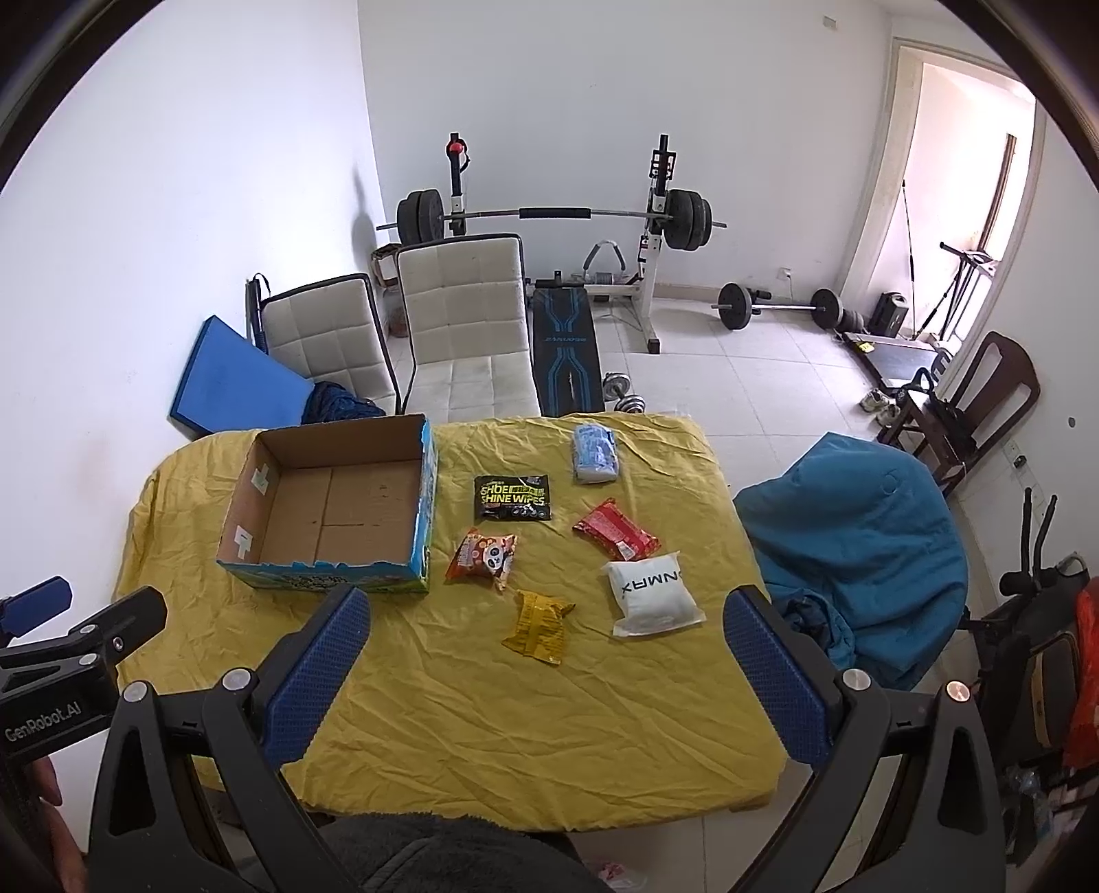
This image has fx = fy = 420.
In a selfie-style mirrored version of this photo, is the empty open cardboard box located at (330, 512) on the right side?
Yes.

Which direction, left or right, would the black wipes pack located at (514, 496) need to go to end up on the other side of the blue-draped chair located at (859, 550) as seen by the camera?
Right.

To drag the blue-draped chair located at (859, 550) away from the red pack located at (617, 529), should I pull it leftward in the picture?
No.

